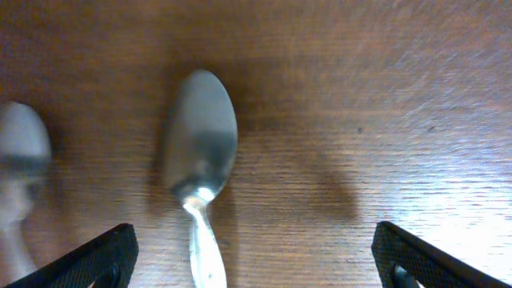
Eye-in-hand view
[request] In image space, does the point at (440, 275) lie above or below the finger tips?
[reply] below
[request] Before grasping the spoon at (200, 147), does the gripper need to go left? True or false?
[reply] true
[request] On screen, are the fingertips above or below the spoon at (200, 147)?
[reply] below
